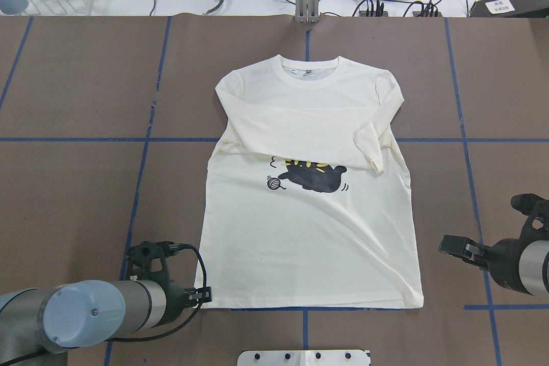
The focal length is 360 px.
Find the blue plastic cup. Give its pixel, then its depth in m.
(8, 7), 1.079 m
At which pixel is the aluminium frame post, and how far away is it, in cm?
(306, 11), 99.1 cm
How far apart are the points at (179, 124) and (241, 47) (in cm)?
28.3
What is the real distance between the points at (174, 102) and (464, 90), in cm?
77.3
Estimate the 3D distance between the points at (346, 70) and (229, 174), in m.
0.43
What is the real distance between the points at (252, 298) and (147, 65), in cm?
69.1
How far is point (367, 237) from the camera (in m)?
0.80
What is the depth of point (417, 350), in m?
0.73
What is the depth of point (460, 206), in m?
0.84
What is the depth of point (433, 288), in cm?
77.3
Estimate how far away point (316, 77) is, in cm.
96.5
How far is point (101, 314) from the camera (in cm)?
42.1
